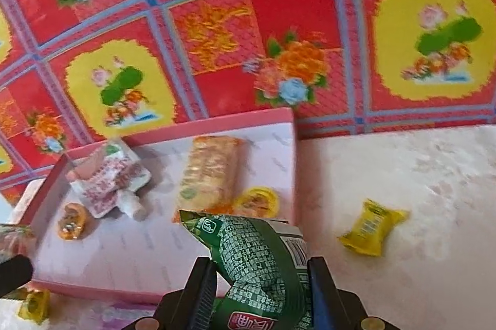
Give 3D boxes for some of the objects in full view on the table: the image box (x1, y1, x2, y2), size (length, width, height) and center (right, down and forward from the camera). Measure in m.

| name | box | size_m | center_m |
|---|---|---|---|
| yellow wrapped candy | [339, 199, 410, 257] | [0.043, 0.028, 0.016] | [0.081, 0.039, 0.187] |

